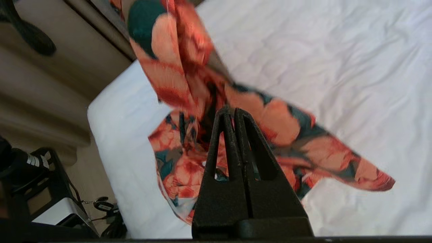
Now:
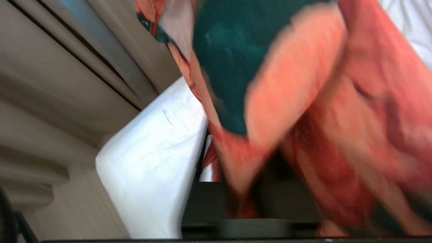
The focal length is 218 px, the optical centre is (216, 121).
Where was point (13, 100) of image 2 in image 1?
[32, 58]
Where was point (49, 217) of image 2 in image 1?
[72, 176]
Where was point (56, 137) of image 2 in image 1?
[73, 98]
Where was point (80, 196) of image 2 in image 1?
[98, 159]
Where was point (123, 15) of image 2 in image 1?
out of view
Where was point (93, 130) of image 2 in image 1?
hidden
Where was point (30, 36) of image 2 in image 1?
out of view
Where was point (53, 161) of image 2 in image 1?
[75, 124]
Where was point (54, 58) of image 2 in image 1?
[64, 18]
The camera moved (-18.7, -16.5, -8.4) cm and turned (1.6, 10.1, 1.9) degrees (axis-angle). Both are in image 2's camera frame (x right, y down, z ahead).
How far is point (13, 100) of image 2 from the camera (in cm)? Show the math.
In image 1: (32, 58)
Lens distortion: small
With the camera's turn undone = (32, 58) rotated by (-1.6, -10.1, -1.9) degrees = (-47, 61)
Disparity in x = -47 - 13 = -60 px
Pixels from centre = -47 - 216 = -263 px
Depth = (focal length * move right - pixels from centre * move ahead) / disparity = (218 * (-18.7) - (-263) * (-8.4)) / (-60) = (-4076.6 - 2209.2) / (-60) = -6285.8 / (-60) = 104.8 cm
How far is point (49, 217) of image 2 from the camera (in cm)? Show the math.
In image 1: (72, 176)
Lens distortion: small
With the camera's turn undone = (72, 176) rotated by (-1.6, -10.1, -1.9) degrees = (10, 198)
Disparity in x = 10 - 49 = -39 px
Pixels from centre = 10 - 216 = -206 px
Depth = (focal length * move right - pixels from centre * move ahead) / disparity = (218 * (-18.7) - (-206) * (-8.4)) / (-39) = (-4076.6 - 1730.4) / (-39) = -5807 / (-39) = 148.9 cm
